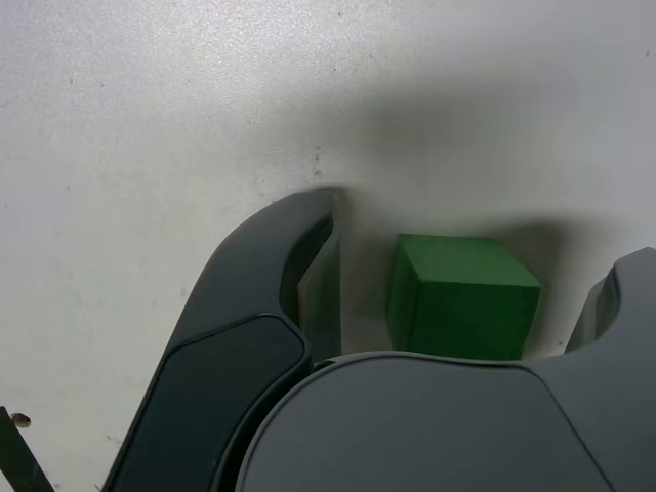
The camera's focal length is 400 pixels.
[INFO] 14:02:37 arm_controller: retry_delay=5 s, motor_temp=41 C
**please estimate depth for the green cube seen at (461, 297)
Use inches.**
approximately 4.8 inches

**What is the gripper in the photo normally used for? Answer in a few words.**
Grasping and holding objects

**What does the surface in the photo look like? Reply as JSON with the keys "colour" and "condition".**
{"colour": "white or light grey", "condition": "lightly marked with small specks"}

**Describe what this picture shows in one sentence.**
A dark grey gripper is held open around a green cube on a pale, speckled surface.

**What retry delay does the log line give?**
The retry delay is 5 s.

**For this image, determine the depth of point (107, 80). Use inches.**
approximately 5.3 inches

